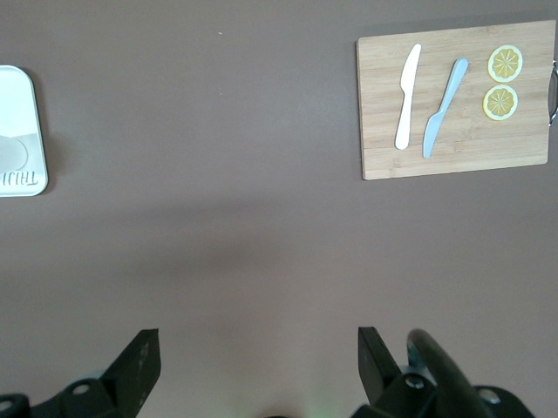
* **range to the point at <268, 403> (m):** 0.691
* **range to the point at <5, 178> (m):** 0.591
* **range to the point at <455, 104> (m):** 0.580
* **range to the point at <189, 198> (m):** 0.613
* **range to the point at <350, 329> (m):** 0.665
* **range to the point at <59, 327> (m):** 0.652
